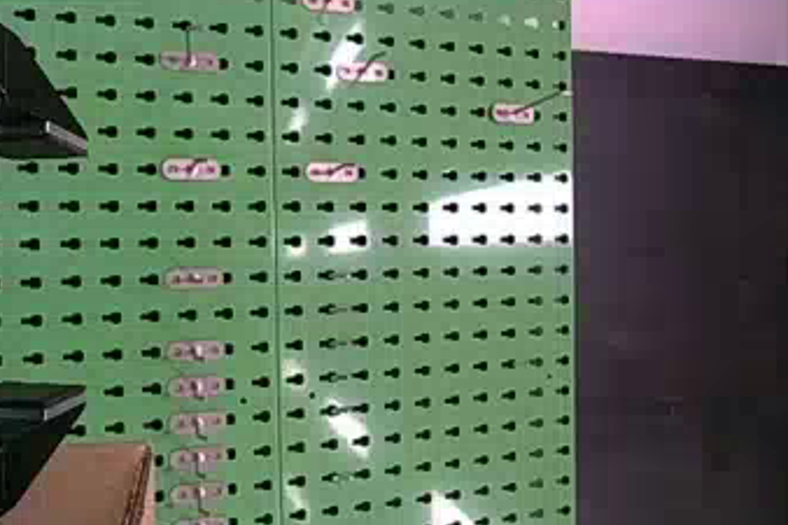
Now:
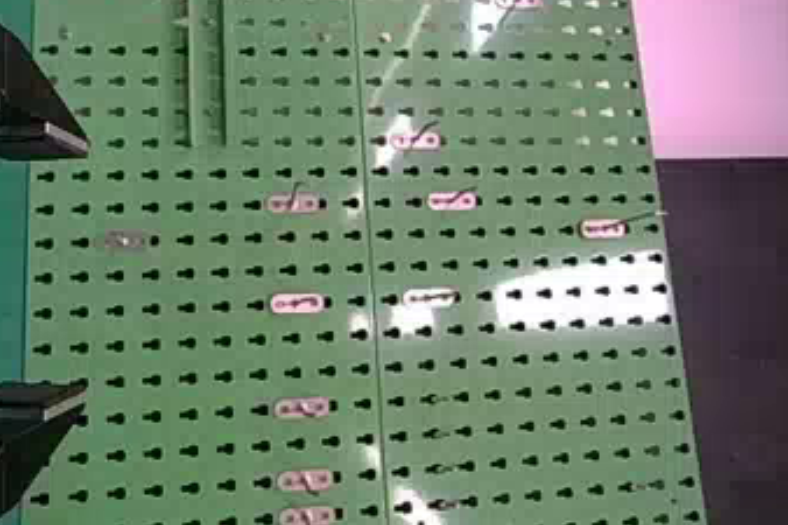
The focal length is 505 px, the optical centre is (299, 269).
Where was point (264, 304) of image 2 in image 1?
[156, 168]
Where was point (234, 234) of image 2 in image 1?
[123, 90]
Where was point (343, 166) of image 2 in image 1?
[249, 24]
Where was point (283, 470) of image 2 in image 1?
[173, 340]
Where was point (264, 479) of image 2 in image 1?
[154, 350]
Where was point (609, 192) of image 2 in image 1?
[524, 76]
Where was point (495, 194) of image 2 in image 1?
[408, 69]
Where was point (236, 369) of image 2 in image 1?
[124, 236]
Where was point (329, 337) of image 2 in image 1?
[226, 206]
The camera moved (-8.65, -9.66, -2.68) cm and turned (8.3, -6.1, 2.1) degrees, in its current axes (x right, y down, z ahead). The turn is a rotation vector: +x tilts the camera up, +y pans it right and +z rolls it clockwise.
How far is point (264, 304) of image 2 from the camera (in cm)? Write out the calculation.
Match in image 1: (156, 168)
Lens distortion: small
Without the rotation = (156, 168) rotated by (-8.3, 6.1, -2.1) degrees = (212, 248)
Disparity in y = 248 − 304 = -56 px
Pixels from centre = 248 − 269 = -21 px
Depth = (focal length × move down − pixels from centre × move ahead) / disparity = (505 × (-9.66) − (-21) × (-2.68)) / (-56) = (-4878.3 − 56.28) / (-56) = -4934.58 / (-56) = 88.1 cm
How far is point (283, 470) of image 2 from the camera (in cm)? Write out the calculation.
Match in image 1: (173, 340)
Lens distortion: small
Without the rotation = (173, 340) rotated by (-8.3, 6.1, -2.1) degrees = (230, 418)
Disparity in x = 230 − 283 = -53 px
Pixels from centre = 230 − 299 = -69 px
Depth = (focal length × move right − pixels from centre × move ahead) / disparity = (505 × (-8.65) − (-69) × (-2.68)) / (-53) = (-4368.25 − 184.92) / (-53) = -4553.17 / (-53) = 85.9 cm
